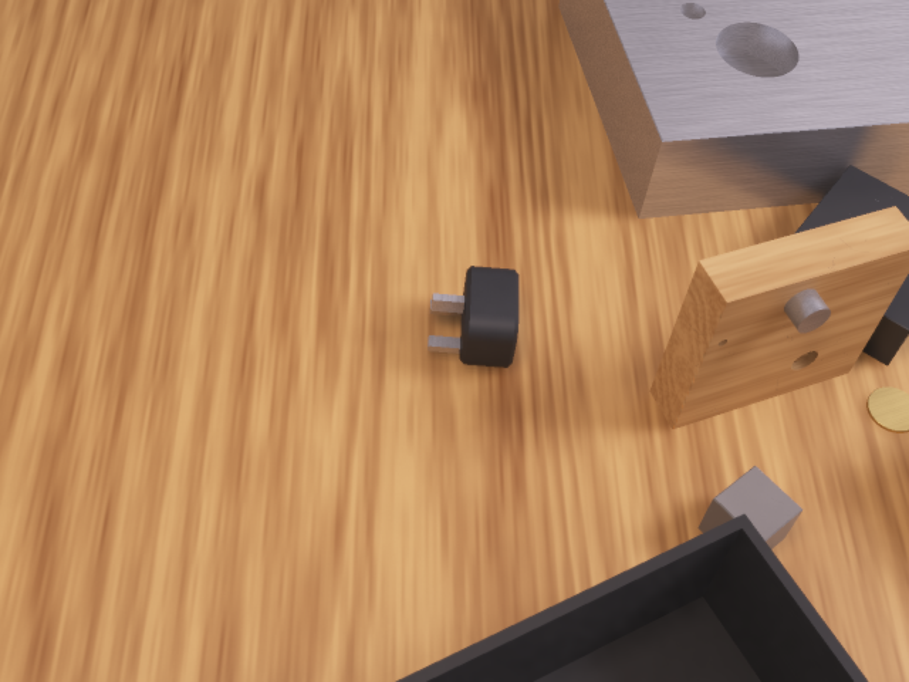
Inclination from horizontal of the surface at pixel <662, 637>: 0 deg
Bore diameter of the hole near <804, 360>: 14 mm
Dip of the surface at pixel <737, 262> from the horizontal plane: 0 deg
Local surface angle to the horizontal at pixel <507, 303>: 1 deg
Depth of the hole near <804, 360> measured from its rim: 4 mm
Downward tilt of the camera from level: 53 deg
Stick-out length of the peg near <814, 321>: 11 mm
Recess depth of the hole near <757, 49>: 22 mm
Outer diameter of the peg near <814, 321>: 15 mm
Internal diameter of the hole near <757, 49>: 44 mm
